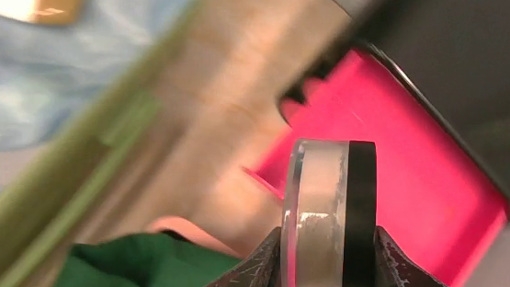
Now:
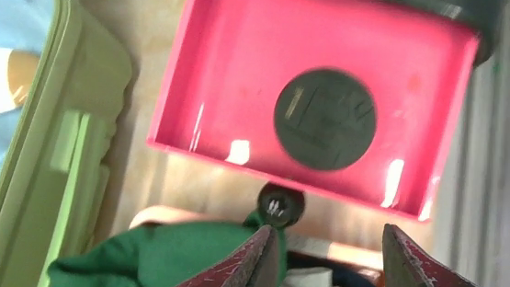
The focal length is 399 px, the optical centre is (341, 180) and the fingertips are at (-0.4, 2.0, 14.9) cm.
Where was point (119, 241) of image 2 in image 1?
[137, 241]
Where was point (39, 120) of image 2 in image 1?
[118, 99]
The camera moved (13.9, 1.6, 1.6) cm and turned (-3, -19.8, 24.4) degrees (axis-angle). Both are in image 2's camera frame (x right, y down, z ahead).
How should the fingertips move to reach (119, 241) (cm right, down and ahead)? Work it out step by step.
Match in image 1: (137, 241)
Lens distortion: small
Without the rotation = (137, 241) rotated by (3, 19.8, -24.4) degrees = (321, 259)
Disparity in x = 321 - 119 = 202 px
Pixels from centre = 321 - 341 = -20 px
Depth = (focal length * move right - pixels from centre * move ahead) / disparity = (399 * 13.9 - (-20) * 1.6) / 202 = (5546.1 - (-32)) / 202 = 5578.1 / 202 = 27.6 cm
Right of the camera ≈ -15.6 cm
Down from the camera ≈ 4.3 cm
From the fingertips = (right, down, depth) - fingertips = (-15.6, 4.3, 27.6) - (-0.4, 2.0, 14.9) = (-15.2, 2.3, 12.7) cm
Between the fingers? no
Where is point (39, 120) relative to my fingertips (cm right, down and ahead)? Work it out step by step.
Match in image 1: (118, 99)
Lens distortion: small
Without the rotation = (118, 99) rotated by (3, 19.8, -24.4) degrees = (255, 150)
Disparity in x = 255 - 39 = 216 px
Pixels from centre = 255 - 341 = -86 px
Depth = (focal length * move right - pixels from centre * move ahead) / disparity = (399 * 13.9 - (-86) * 1.6) / 216 = (5546.1 - (-137.6)) / 216 = 5683.7 / 216 = 26.3 cm
Right of the camera ≈ -20.3 cm
Down from the camera ≈ -4.0 cm
From the fingertips = (right, down, depth) - fingertips = (-20.3, -4.0, 26.3) - (-0.4, 2.0, 14.9) = (-19.9, -6.0, 11.4) cm
Between the fingers? no
